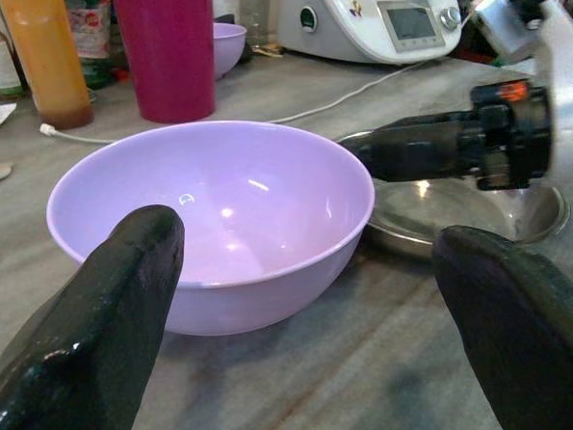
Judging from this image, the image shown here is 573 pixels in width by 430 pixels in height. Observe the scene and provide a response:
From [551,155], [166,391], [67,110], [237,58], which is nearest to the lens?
[166,391]

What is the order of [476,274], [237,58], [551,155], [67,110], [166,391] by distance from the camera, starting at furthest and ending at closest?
[237,58] → [67,110] → [551,155] → [166,391] → [476,274]

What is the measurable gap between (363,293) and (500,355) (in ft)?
0.437

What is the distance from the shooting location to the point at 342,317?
194 mm

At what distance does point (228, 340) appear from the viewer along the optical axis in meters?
0.181

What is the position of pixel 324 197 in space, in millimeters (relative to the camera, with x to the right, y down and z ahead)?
(21, -10, 222)

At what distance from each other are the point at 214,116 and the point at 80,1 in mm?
207

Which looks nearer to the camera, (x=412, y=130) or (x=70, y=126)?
(x=412, y=130)

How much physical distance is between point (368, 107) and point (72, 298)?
0.444m

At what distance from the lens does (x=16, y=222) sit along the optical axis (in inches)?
10.01

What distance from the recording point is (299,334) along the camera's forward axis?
0.185 m

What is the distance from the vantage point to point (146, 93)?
404mm

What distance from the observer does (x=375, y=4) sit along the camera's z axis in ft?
1.868

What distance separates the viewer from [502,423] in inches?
2.99

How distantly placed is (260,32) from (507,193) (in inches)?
23.33

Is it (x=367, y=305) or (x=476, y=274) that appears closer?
(x=476, y=274)

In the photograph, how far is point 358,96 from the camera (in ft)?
1.609

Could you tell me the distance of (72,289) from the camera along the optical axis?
6.3 centimetres

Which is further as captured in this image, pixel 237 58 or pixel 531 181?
pixel 237 58

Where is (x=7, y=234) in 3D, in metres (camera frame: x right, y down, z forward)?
(-0.176, 0.012, 0.243)

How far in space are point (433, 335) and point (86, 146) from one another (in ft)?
1.088

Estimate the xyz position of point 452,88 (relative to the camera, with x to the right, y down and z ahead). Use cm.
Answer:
(22.7, -17.3, 53.2)

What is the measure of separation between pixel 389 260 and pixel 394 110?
278mm
